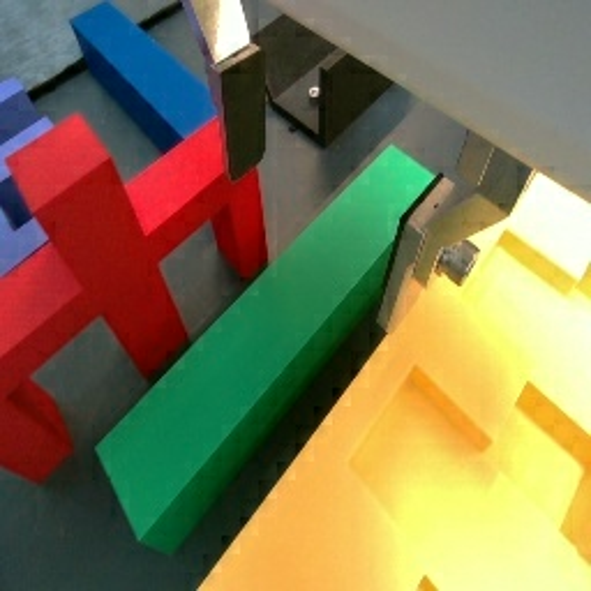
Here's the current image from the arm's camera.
How far is point (539, 532) from where the picture was taken in inches? I'd estimate 4.8 in.
Estimate how far from the lens point (238, 453) is. Answer in inches. The camera is 6.6 in from point (238, 453).
Which one's nearer, point (384, 81) or point (421, 169)? Point (421, 169) is closer.
Tell me how far into the scene point (47, 423) sits, measured from the camera. Answer in inches. I'd estimate 6.8 in.
Is point (259, 545) or point (47, 437) the nearer one? That's point (259, 545).
